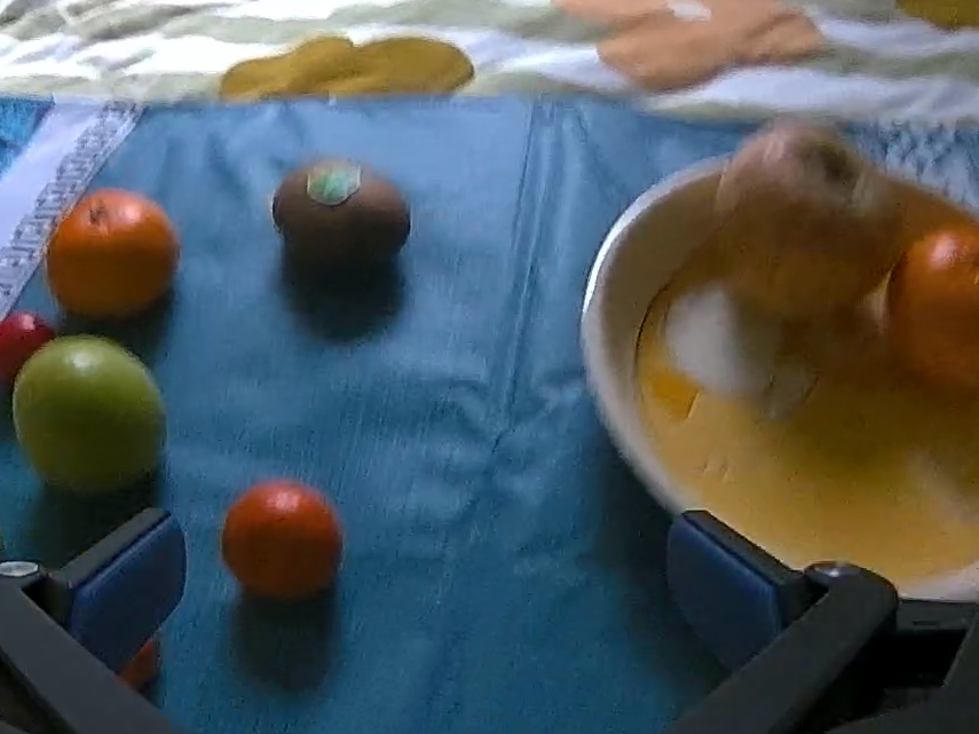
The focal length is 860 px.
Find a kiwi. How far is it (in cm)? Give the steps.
Location: (336, 212)
Edges: (273, 217), (408, 208)
Size in the image = sqrt((408 - 273)^2 + (217 - 208)^2) = 135 px
Physical size ≈ 5.5 cm
Depth = focal length * physical size / size in the image = 860 * 5.5 / 135 = 35.0 cm
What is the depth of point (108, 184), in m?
0.42
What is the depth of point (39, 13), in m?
1.02
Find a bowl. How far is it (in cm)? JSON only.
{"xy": [666, 227], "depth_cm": 32.1}
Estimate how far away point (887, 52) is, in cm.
77.8
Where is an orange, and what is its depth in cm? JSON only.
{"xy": [112, 253], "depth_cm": 32.8}
